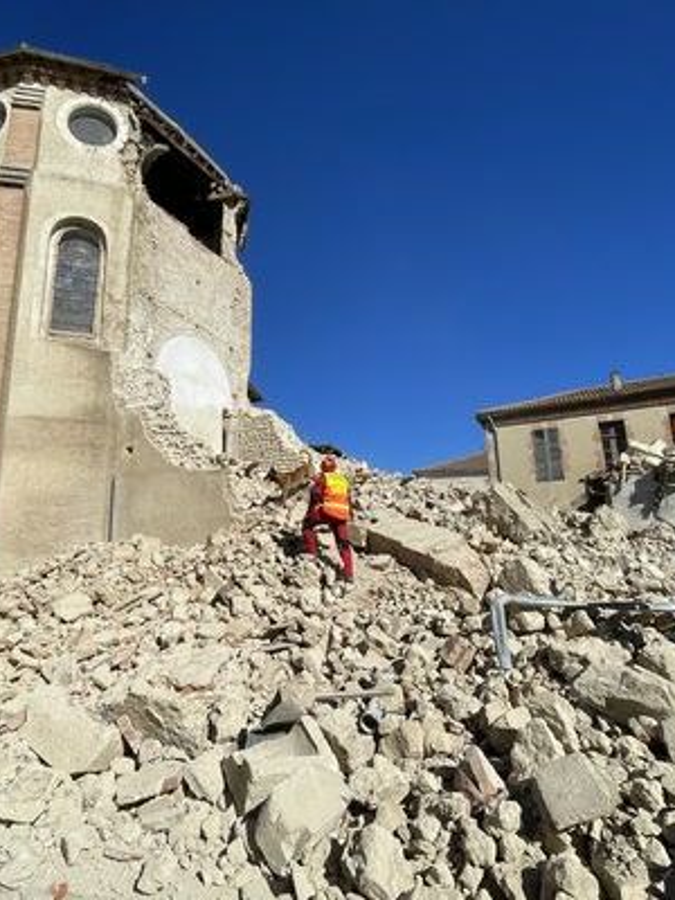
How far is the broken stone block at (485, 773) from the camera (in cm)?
401.2
